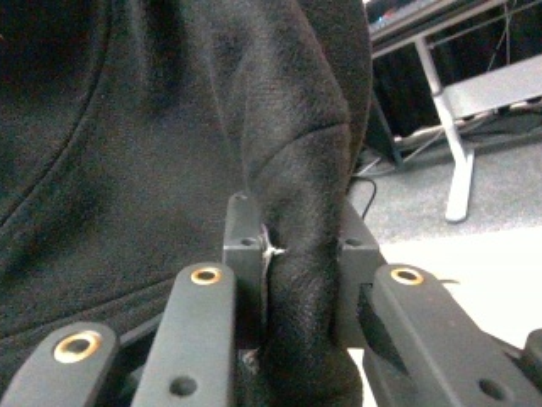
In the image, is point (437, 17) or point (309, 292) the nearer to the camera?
point (309, 292)

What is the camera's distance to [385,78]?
190.7 cm

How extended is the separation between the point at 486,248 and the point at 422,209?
1167mm

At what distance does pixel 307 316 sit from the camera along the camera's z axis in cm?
8.0

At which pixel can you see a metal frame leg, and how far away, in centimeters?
[453, 144], 166.6 centimeters

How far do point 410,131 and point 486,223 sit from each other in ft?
2.677

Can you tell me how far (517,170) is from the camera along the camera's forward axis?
151.3 centimetres

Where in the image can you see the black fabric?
[102, 153]

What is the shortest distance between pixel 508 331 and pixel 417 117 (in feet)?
5.769

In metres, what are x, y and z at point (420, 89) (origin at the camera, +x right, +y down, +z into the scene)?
(0.744, -0.570, 1.877)

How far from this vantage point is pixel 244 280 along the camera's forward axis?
0.080m

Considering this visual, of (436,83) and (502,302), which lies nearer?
(502,302)

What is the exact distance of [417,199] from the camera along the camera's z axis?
167.7 cm

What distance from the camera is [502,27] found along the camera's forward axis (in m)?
1.568

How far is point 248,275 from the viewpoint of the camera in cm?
7.9

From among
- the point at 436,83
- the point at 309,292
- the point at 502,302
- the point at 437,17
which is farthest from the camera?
the point at 436,83

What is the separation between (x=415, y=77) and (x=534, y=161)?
65.6 cm

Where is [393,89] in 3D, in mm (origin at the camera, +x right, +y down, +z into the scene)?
(625, -586, 1922)

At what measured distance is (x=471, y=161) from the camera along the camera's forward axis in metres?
1.712
